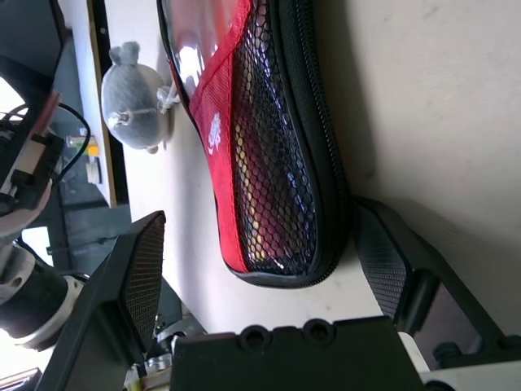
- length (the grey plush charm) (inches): 4.2
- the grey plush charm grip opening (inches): 2.2
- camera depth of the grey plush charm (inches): 12.6
